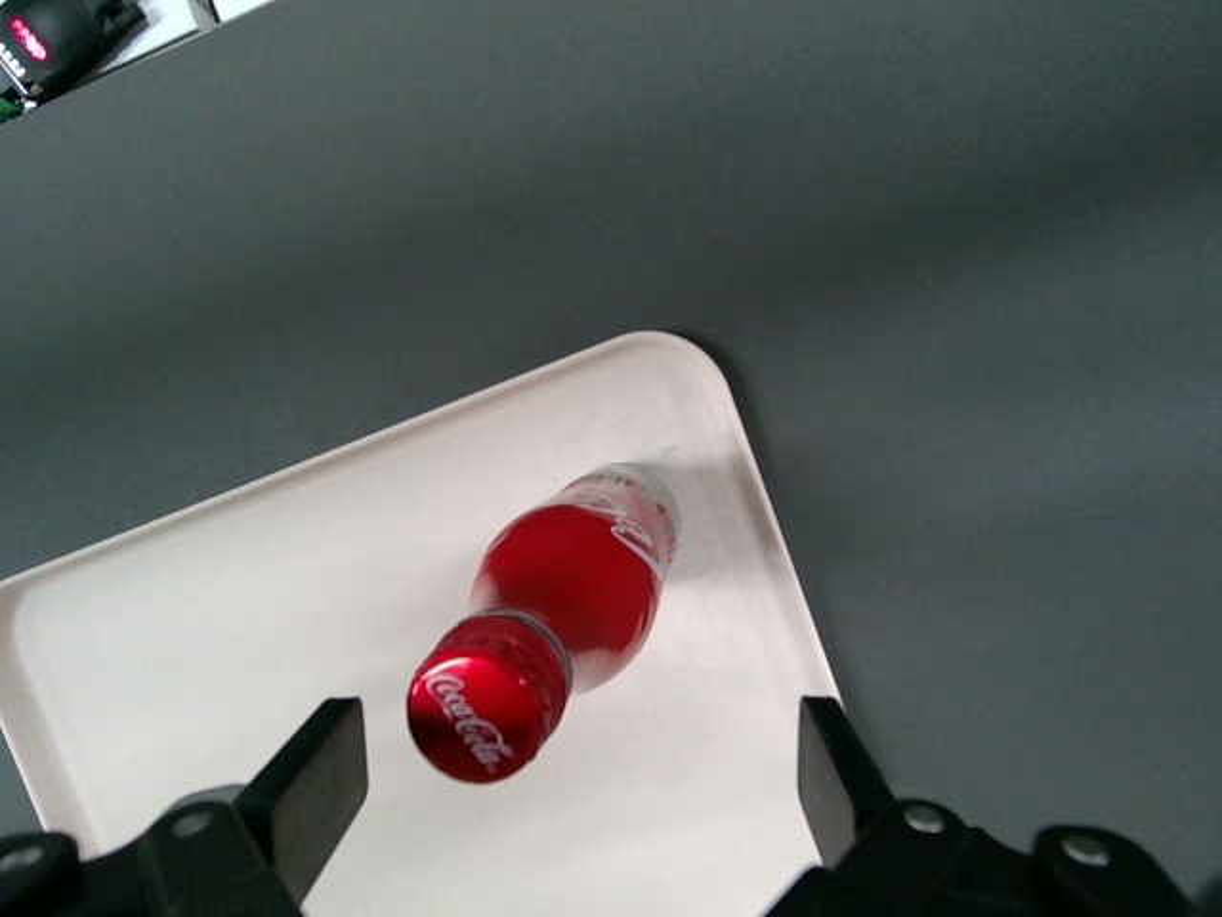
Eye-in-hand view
Query: Identify whichever of the red cap @ (x=489, y=692) and the bottle @ (x=566, y=591) lies farther from the camera.
Result: The bottle
Query: Tell me how wide the red cap @ (x=489, y=692) is.
Result: 2.7 centimetres
Query: Q: distance between the bottle @ (x=566, y=591) and the tray @ (x=167, y=650)?
Result: 25.7 centimetres
Query: Depth reading at the tray @ (x=167, y=650)?
Result: 33.9 centimetres
